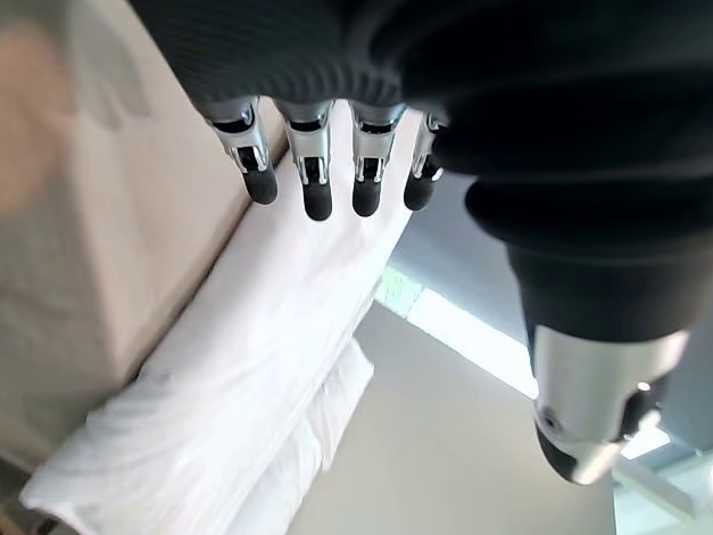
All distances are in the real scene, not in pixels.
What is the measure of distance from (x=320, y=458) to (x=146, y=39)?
1.023 m

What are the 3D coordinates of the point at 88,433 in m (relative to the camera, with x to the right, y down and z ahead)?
(-0.260, 0.161, 0.344)

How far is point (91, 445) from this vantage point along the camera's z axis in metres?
0.342

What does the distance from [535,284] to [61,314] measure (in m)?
0.364

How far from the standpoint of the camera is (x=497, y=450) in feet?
3.873

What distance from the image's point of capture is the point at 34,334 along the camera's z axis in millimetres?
323

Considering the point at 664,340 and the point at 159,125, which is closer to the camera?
the point at 664,340

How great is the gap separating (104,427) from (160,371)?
0.078 m

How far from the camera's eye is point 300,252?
16.56 inches

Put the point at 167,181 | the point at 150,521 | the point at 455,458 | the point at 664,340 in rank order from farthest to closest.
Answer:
the point at 455,458 > the point at 150,521 > the point at 167,181 > the point at 664,340

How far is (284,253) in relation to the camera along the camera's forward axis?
15.55 inches

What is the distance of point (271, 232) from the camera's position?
368 mm

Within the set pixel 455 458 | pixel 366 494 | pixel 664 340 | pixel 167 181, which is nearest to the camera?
pixel 664 340

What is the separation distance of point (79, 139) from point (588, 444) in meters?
0.287

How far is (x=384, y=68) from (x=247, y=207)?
334 millimetres

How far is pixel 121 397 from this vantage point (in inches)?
13.62

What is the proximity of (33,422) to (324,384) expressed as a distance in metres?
0.749

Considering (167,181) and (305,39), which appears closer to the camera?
(305,39)

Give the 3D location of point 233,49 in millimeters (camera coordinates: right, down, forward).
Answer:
(-23, -40, 69)

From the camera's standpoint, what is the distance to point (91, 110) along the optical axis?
21.8cm

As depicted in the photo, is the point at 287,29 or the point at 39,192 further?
the point at 39,192

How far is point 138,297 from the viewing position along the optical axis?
30.7cm

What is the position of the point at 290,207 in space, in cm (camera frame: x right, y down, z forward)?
(-6.8, -6.2, 37.5)
